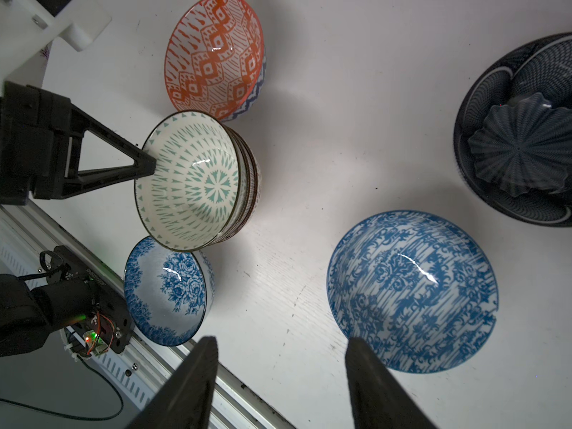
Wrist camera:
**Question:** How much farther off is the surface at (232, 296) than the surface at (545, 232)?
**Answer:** Roughly 0.090 meters.

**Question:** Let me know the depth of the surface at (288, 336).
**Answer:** Roughly 0.277 meters.

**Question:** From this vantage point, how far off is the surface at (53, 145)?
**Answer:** Roughly 0.145 meters.

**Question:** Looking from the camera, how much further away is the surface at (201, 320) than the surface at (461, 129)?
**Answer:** Roughly 0.062 meters.

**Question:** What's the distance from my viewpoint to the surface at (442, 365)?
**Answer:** Roughly 0.184 meters.

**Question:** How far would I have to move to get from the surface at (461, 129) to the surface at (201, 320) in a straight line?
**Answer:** Roughly 0.279 meters.

